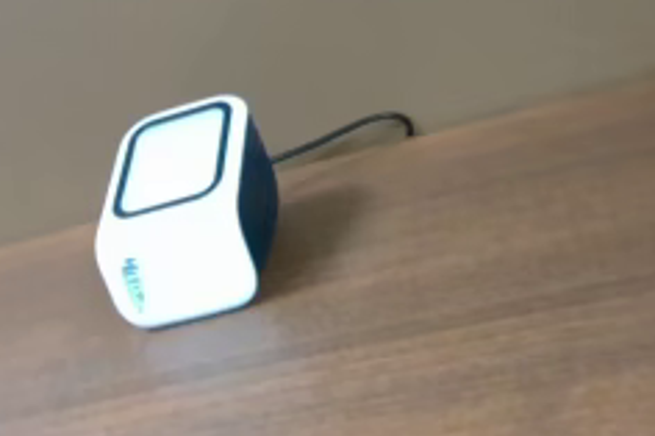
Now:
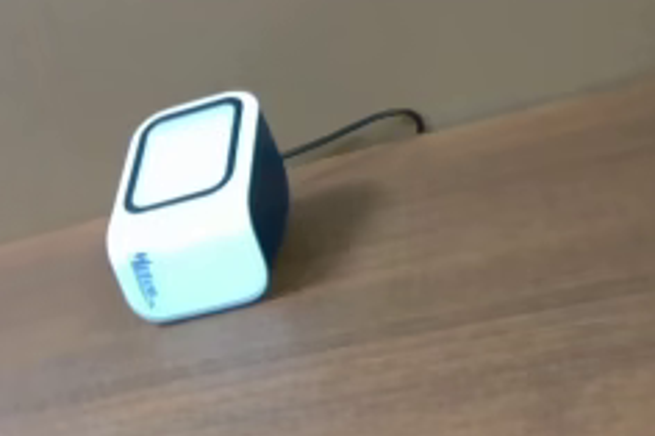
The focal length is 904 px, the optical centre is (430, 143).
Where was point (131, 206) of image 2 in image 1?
[120, 211]
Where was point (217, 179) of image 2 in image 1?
[206, 183]
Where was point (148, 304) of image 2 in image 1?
[137, 309]
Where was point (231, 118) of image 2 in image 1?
[220, 122]
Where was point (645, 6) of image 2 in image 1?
[633, 10]
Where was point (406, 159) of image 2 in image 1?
[396, 163]
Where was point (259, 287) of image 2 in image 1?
[248, 292]
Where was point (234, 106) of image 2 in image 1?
[223, 111]
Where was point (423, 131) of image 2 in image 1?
[412, 135]
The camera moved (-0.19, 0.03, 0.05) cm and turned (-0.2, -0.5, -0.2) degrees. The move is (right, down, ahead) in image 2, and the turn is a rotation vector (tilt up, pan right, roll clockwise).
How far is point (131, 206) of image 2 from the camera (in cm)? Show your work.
In image 1: (120, 211)
Lens distortion: small
With the camera's turn undone = (120, 211) rotated by (0.2, 0.5, 0.2) degrees = (129, 207)
Disparity in x = 129 − 131 = -2 px, too small to triangulate
Depth ≈ 52.4 cm
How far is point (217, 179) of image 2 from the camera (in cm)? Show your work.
In image 1: (206, 183)
Lens distortion: small
With the camera's turn undone = (206, 183) rotated by (0.2, 0.5, 0.2) degrees = (214, 179)
Disparity in x = 214 − 217 = -3 px, too small to triangulate
Depth ≈ 51.7 cm
